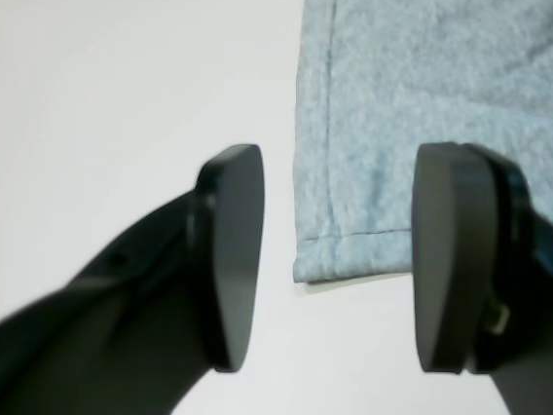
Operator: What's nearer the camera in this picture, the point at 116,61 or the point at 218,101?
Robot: The point at 218,101
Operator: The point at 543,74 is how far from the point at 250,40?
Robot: 19.0 cm
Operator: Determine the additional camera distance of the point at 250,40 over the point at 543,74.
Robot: 10.2 cm
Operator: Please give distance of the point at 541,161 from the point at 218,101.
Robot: 20.0 cm
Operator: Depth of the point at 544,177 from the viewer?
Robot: 23.2 cm
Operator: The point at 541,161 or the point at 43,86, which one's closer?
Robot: The point at 541,161
